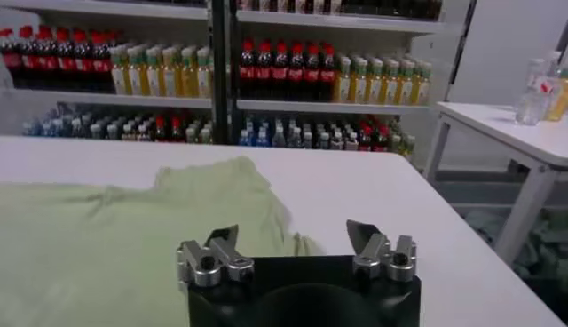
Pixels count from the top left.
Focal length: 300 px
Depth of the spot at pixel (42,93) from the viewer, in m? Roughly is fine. 1.25
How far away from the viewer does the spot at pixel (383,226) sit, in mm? 417
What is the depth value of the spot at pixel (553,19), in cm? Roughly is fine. 184
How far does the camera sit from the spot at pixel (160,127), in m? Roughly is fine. 1.34
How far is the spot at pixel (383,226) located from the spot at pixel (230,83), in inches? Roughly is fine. 38
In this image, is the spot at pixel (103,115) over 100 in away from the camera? Nope.
